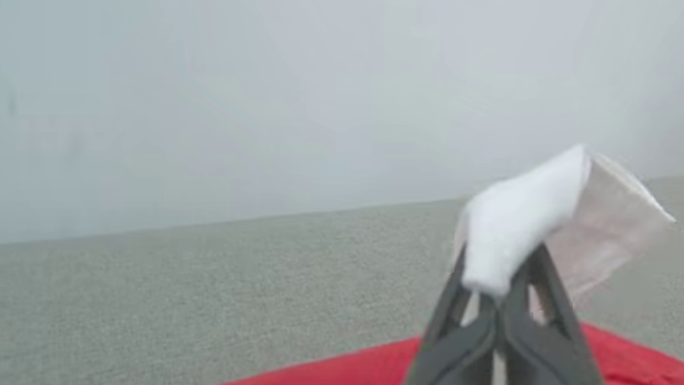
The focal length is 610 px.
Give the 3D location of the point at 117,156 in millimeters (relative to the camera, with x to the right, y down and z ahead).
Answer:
(-162, -26, 499)

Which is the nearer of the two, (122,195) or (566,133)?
(122,195)

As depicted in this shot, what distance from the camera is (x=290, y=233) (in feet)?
1.203

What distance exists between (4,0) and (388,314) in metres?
0.321

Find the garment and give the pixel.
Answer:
(519, 221)

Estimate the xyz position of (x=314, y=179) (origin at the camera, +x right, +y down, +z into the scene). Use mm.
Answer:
(-22, -11, 560)

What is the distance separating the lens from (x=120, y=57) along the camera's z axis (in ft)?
1.540

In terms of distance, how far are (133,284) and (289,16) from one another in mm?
261

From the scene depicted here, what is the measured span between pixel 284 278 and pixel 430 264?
3.26 inches

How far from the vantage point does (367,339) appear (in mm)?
282

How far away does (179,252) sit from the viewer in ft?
1.119

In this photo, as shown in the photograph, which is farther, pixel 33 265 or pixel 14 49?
pixel 14 49

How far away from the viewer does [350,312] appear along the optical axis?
0.301 meters

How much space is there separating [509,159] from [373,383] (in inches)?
16.71

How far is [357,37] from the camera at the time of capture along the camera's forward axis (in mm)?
516

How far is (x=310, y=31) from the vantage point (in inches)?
19.81

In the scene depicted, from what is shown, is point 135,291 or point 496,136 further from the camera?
point 496,136

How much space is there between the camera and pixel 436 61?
0.547 m
